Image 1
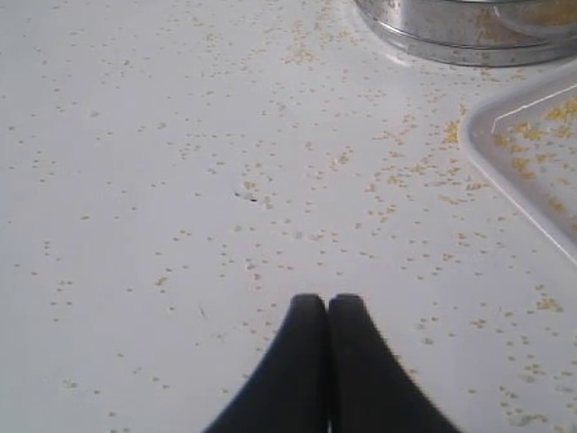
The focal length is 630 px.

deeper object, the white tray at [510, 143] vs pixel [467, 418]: white tray at [510, 143]
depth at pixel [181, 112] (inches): 15
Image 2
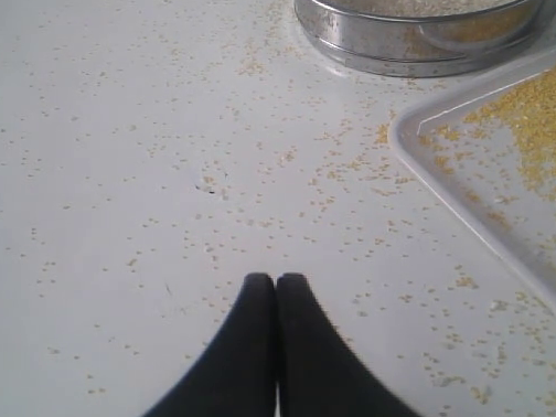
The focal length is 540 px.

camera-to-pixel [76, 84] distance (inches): 17
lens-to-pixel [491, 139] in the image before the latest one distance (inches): 13
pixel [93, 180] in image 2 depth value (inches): 14
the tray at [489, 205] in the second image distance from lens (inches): 11
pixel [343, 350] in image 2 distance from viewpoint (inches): 3
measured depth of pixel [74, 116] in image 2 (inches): 15
